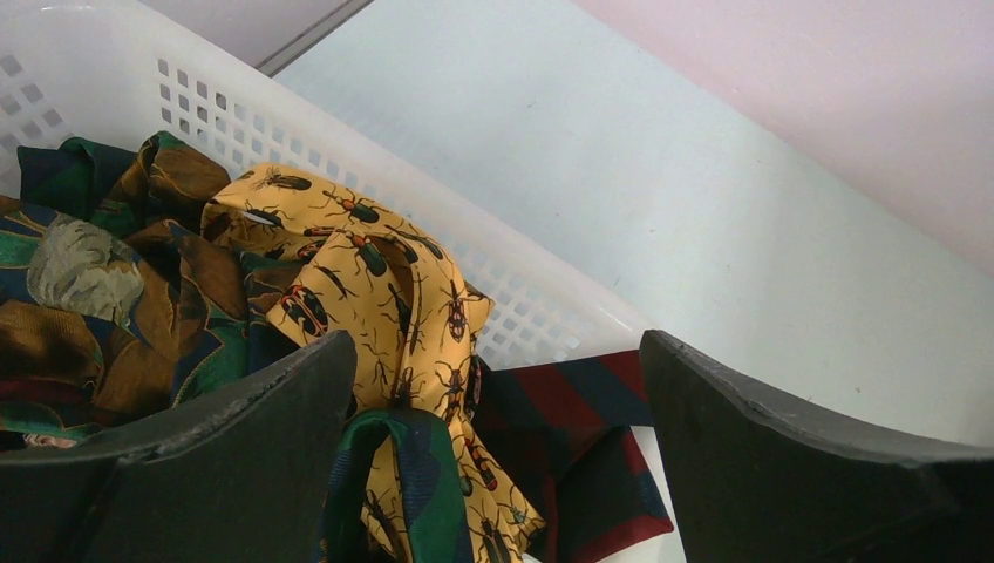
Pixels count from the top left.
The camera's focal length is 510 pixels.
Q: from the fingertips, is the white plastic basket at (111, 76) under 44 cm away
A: yes
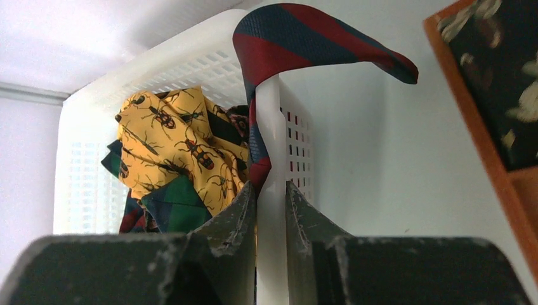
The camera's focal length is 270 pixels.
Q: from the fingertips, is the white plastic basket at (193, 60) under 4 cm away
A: no
